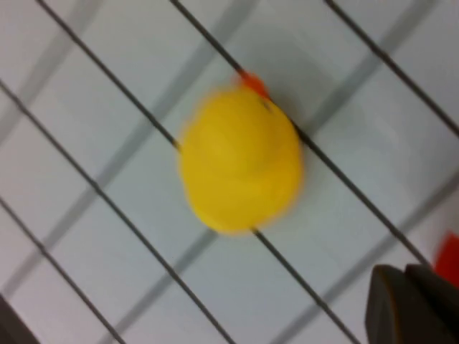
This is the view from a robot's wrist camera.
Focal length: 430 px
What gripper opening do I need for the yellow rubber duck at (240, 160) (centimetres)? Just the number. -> 4.8
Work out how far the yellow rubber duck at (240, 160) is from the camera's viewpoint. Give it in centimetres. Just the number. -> 14.0
